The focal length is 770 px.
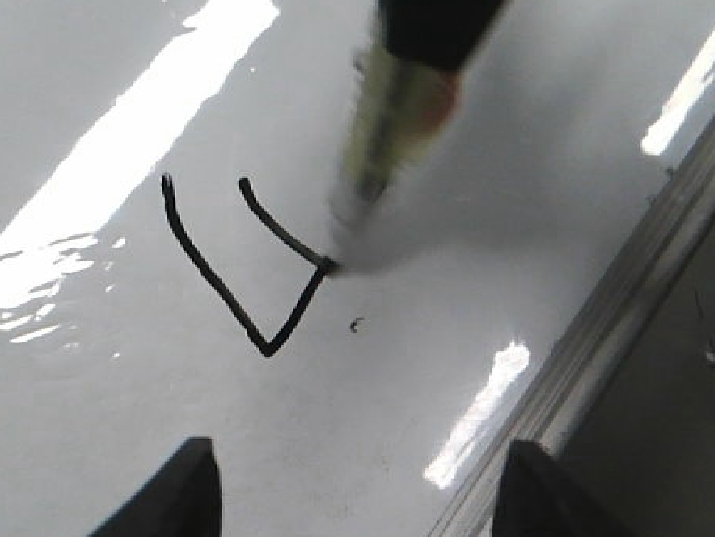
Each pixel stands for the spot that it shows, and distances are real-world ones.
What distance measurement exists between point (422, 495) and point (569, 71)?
0.159m

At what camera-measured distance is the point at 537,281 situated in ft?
0.835

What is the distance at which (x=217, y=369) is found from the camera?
0.232m

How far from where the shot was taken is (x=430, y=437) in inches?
9.25

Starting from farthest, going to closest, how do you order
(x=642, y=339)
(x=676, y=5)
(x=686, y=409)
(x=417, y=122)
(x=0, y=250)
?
(x=686, y=409)
(x=676, y=5)
(x=642, y=339)
(x=0, y=250)
(x=417, y=122)

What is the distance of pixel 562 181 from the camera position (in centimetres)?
26.7

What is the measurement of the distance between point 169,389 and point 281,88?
0.351 ft

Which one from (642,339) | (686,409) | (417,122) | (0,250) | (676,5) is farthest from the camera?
(686,409)

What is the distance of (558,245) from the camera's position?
0.259 m

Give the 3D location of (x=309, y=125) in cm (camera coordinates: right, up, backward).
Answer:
(-1.6, 4.8, -26.0)

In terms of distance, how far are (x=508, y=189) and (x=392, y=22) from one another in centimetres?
9.0

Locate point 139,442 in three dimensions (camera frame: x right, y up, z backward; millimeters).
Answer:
(-63, -50, -223)

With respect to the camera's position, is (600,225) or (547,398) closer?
(547,398)

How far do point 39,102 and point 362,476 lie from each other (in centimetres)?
15.6

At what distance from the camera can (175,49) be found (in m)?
0.260

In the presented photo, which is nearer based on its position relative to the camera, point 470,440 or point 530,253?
point 470,440

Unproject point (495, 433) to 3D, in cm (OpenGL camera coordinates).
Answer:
(4.3, -5.1, -23.7)

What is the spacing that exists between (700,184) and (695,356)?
170mm

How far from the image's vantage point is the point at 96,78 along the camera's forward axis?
0.830 feet

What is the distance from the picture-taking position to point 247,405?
0.230 metres

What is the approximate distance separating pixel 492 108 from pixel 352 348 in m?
0.100

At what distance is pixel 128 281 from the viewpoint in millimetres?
236

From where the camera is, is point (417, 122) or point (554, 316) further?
point (554, 316)
